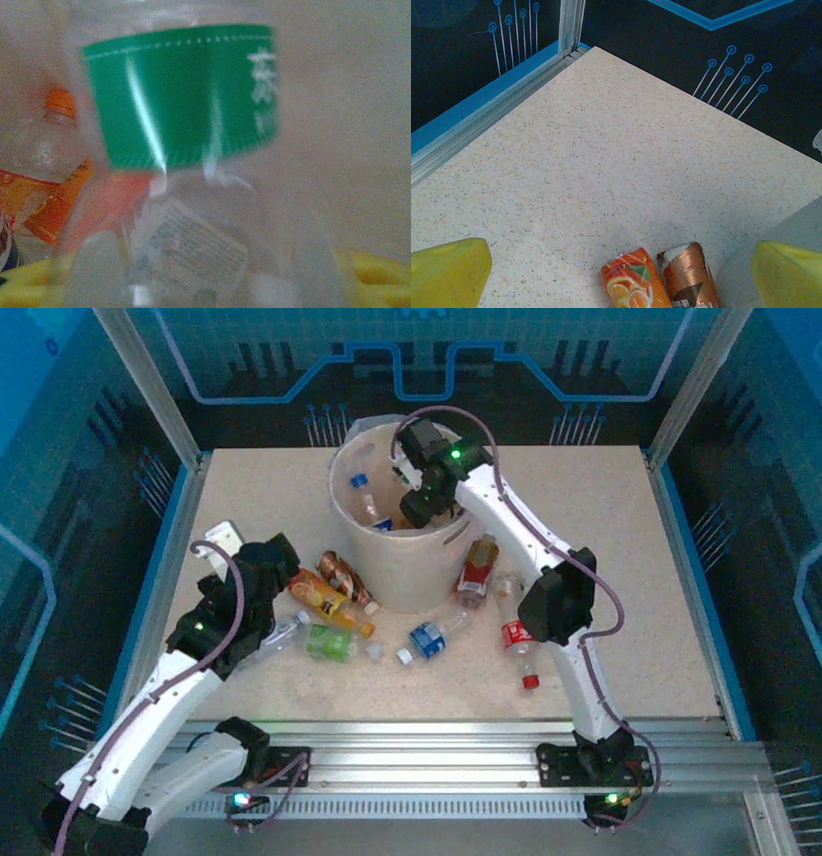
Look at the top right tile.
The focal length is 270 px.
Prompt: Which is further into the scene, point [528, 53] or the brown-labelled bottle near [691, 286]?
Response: I'd go with point [528, 53].

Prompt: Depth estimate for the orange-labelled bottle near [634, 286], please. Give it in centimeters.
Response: Approximately 27.2 centimeters.

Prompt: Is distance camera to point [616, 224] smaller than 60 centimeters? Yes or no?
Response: Yes.

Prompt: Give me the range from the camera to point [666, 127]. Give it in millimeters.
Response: Estimated at 515 millimeters.

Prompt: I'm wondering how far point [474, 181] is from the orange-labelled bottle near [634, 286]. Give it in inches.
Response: Straight line: 9.9 inches.

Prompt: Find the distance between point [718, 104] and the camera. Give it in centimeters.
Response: Around 58.4 centimeters.

